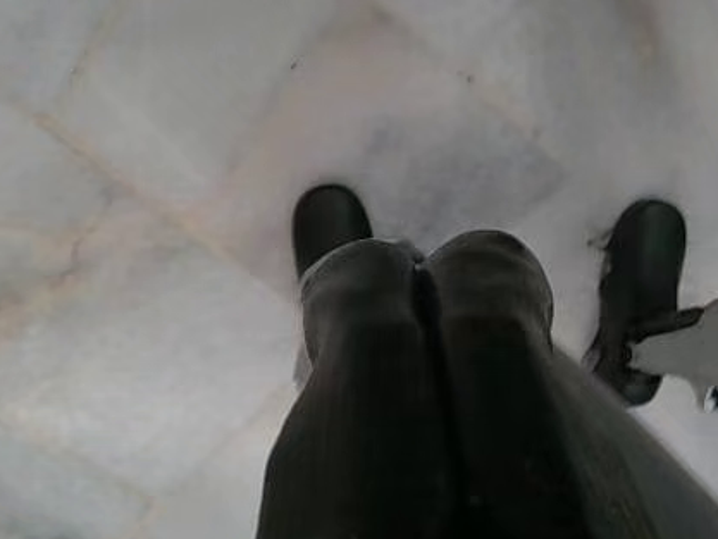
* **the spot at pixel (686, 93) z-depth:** 62 cm
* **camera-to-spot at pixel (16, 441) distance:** 64 cm
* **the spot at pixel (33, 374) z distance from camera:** 62 cm
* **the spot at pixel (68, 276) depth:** 60 cm
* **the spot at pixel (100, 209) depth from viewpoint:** 59 cm
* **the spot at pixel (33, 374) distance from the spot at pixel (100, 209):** 16 cm
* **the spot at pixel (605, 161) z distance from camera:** 63 cm
